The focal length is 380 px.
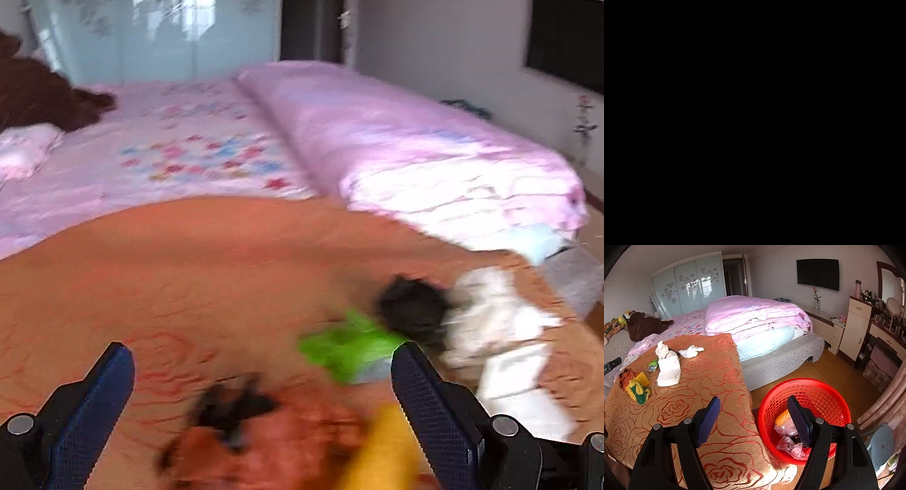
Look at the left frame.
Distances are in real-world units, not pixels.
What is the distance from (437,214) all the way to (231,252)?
516 millimetres

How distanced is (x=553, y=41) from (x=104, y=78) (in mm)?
3552

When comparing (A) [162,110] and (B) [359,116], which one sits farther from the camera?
(A) [162,110]

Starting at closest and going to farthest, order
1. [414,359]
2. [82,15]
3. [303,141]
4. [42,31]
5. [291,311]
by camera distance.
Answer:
1. [414,359]
2. [291,311]
3. [303,141]
4. [42,31]
5. [82,15]

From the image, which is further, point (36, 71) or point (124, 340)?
point (36, 71)

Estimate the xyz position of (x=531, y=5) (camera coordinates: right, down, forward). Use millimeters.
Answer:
(1432, -1424, 1646)

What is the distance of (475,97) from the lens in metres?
2.448

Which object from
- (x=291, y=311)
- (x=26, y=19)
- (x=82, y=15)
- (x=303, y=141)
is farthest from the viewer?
(x=82, y=15)

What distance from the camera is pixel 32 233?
57.9 centimetres

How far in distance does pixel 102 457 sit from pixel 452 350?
218 mm

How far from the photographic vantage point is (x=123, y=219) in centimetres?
39.9

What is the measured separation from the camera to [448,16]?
2.447 meters

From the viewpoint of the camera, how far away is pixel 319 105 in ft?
3.287

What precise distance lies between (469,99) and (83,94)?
8.264 feet

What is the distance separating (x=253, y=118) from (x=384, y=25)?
9.483 feet

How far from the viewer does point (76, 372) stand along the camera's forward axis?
0.206 metres

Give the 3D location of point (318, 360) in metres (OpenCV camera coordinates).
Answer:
(0.011, 0.075, 0.242)

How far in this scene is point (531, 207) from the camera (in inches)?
33.31

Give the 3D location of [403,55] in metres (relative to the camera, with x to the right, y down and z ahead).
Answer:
(0.985, -1.767, 3.173)

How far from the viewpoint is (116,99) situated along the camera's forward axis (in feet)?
4.853

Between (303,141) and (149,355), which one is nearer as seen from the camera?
(149,355)

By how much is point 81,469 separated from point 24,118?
4.500 ft

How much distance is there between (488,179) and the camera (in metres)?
0.768
